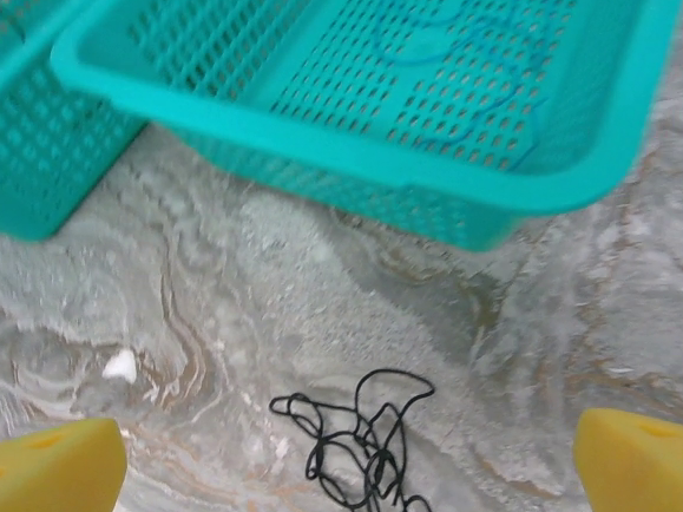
What distance separates the grey marble table @ (201, 296) from the camera?
Answer:
26.6 cm
What distance separates pixel (172, 179) from the camera?
Answer:
31.4 cm
What distance separates pixel (314, 409) from the camera?
Answer:
22.4 cm
What distance separates pixel (419, 98) from the camera?
Answer:
30.5 cm
What distance separates pixel (104, 381) from the camera?
Answer:
25.1 cm
What distance separates pixel (427, 7) from the camera?
Answer:
34.8 cm
For this image, determine the depth of pixel (303, 496).
Answer:
20.6 cm
From where this photo was taken, how far away is pixel (379, 506)?
Answer:
19.9 cm
